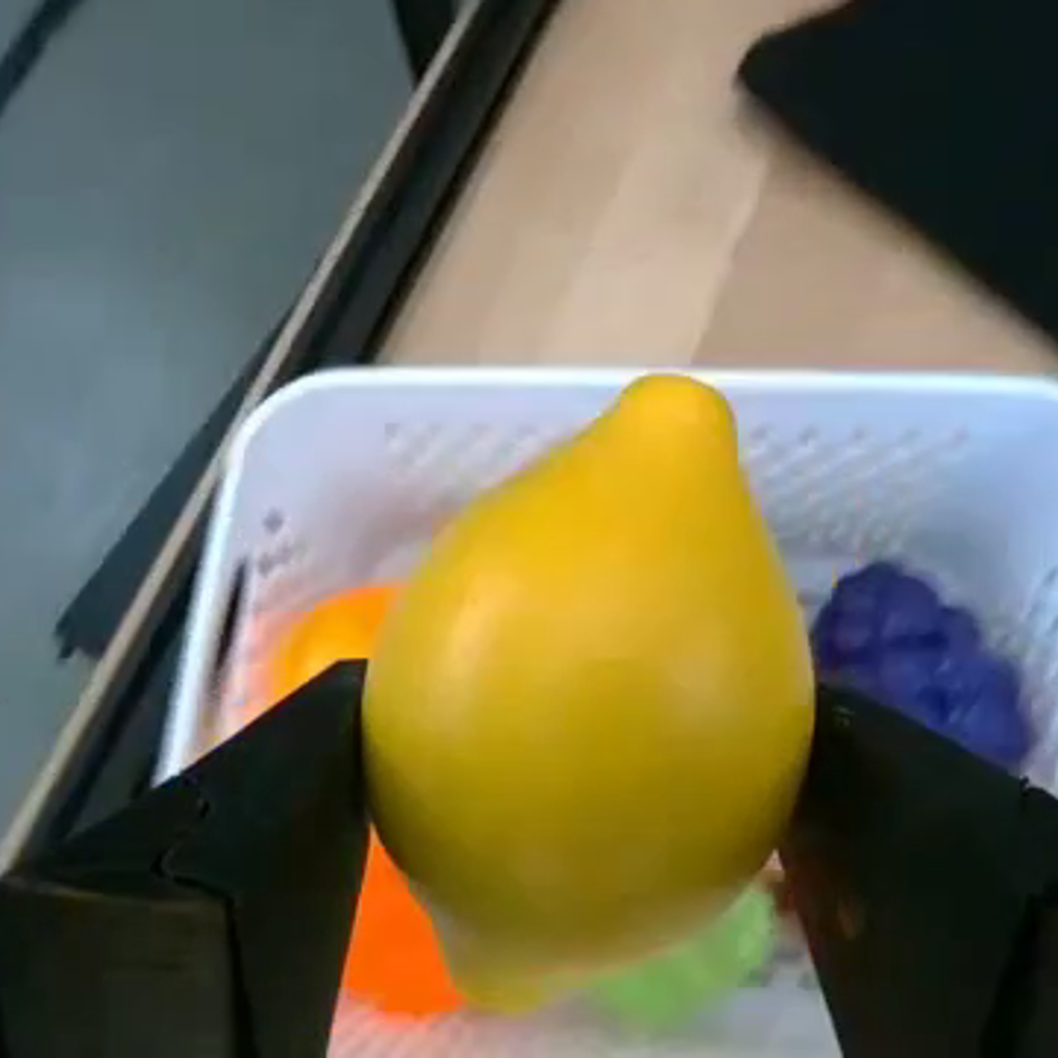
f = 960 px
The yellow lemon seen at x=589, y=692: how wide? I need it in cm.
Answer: about 4.0 centimeters
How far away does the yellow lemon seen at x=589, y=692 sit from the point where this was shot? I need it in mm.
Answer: about 72 millimeters
